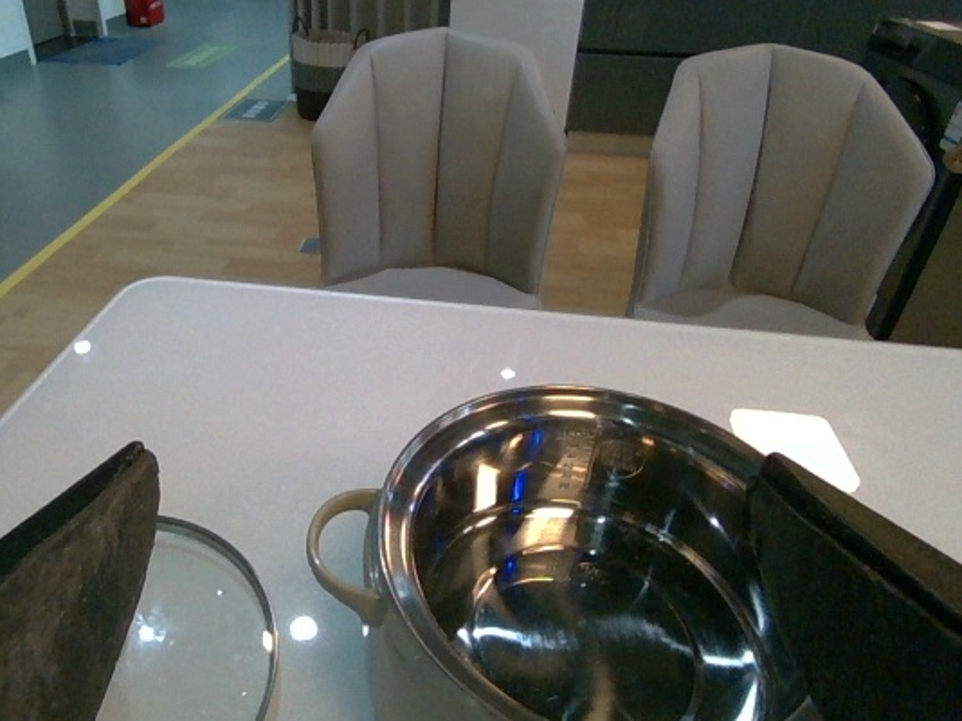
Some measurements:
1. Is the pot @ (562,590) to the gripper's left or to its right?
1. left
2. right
2
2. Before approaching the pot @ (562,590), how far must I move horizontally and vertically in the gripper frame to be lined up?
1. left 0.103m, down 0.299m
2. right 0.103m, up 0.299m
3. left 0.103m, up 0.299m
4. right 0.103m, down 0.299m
4
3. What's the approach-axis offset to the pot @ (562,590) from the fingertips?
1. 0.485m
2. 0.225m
2
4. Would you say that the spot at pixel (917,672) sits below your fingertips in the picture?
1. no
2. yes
2
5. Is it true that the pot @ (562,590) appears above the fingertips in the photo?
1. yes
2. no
2
